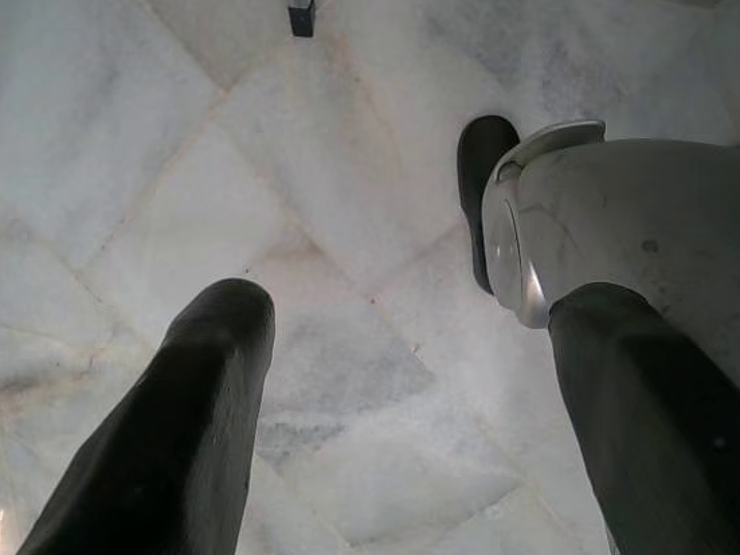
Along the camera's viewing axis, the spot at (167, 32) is 21.9 inches out.
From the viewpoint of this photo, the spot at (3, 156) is 23.9 inches away.
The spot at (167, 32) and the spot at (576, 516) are 28.5 inches apart.
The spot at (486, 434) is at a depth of 25.1 inches.
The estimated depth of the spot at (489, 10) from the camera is 20.8 inches.
